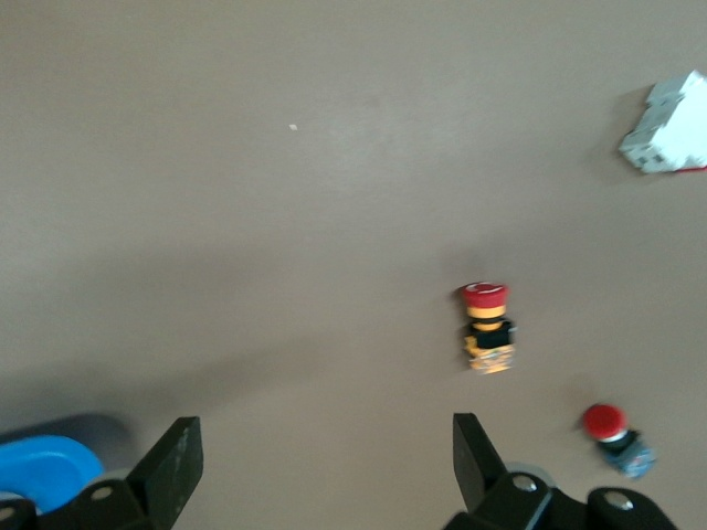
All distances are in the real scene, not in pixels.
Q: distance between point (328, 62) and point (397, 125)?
7.4 centimetres
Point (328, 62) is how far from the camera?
34.0 centimetres
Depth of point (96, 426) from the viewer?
33.8 centimetres
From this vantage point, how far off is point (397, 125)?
36.0 centimetres
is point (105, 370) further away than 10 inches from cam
yep
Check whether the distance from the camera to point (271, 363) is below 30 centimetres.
nope
